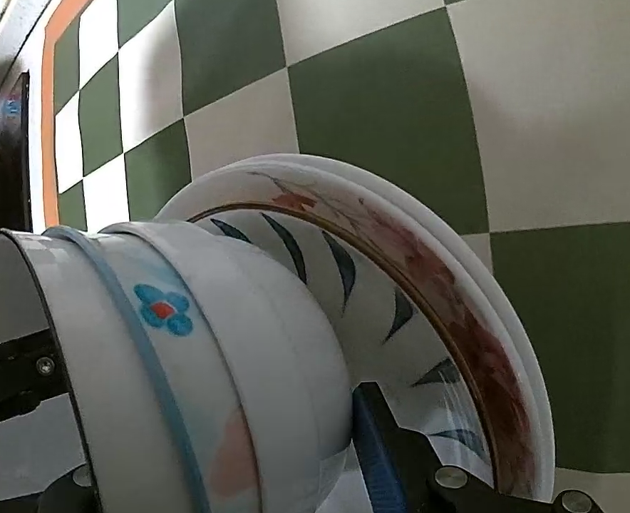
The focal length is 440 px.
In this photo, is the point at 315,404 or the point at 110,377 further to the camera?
the point at 315,404

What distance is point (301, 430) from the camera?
0.10 m

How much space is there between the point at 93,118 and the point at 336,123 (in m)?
0.21

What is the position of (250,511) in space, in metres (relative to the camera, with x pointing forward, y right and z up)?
(0.086, -0.013, -0.057)

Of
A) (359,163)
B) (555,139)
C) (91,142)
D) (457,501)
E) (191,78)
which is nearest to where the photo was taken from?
(457,501)

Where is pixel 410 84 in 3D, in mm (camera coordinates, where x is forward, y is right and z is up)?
(117, 28, 49)

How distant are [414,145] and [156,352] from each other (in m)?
0.09

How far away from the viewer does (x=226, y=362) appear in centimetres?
9.0

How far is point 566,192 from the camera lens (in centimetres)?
9.2

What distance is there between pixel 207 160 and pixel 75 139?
0.577 ft

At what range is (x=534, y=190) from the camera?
98mm

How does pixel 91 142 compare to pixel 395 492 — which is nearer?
pixel 395 492

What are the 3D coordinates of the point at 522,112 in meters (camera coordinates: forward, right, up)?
(0.097, 0.052, 0.036)

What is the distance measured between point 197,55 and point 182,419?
0.16 meters

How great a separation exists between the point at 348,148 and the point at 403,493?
9.8 cm

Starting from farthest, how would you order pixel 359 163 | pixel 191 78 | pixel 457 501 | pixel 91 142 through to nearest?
pixel 91 142 > pixel 191 78 > pixel 359 163 > pixel 457 501

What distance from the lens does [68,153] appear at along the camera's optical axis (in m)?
0.30

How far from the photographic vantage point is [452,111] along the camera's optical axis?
0.11 m

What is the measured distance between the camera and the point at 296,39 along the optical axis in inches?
5.60

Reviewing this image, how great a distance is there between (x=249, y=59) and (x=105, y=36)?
160 millimetres

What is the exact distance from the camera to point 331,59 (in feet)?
0.44

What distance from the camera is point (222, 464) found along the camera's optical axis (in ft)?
0.27

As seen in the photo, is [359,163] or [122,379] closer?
[122,379]
